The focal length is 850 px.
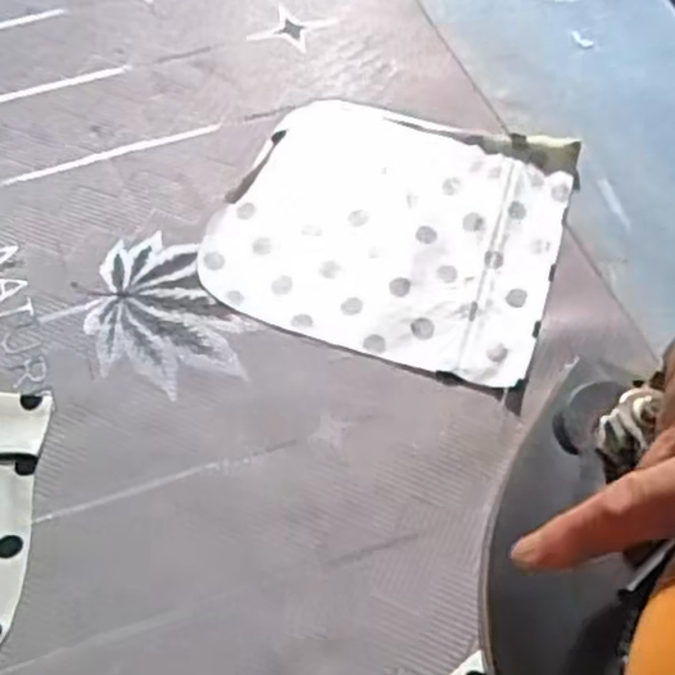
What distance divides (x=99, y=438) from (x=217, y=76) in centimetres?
25.3

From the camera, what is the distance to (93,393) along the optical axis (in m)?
0.395

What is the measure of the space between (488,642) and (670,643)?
0.113 m

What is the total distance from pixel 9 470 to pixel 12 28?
30.7 centimetres

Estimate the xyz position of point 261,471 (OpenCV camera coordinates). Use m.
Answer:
(-0.034, 0.061, 0.376)

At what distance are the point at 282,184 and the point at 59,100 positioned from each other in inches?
5.90

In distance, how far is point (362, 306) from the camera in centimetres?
43.5

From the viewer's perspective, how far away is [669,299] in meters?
0.442

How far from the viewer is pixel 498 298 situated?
0.442 metres

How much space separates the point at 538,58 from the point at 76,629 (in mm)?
419

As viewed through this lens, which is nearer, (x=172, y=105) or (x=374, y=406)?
(x=374, y=406)

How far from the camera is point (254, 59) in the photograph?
1.762 feet

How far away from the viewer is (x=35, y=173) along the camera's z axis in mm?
476

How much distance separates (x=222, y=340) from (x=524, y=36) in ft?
0.936

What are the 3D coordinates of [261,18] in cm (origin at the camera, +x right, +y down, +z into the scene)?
(-4.9, -19.9, 55.8)

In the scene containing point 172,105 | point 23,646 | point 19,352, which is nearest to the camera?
point 23,646

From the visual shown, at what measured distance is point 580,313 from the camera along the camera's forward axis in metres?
0.437

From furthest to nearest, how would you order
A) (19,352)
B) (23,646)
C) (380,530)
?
1. (19,352)
2. (380,530)
3. (23,646)

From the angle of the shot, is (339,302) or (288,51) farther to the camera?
(288,51)

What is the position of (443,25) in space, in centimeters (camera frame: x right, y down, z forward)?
(6.4, -19.2, 56.0)

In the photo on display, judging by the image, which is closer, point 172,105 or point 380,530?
point 380,530

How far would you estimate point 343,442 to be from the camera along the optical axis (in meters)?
0.389

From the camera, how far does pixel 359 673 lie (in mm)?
331
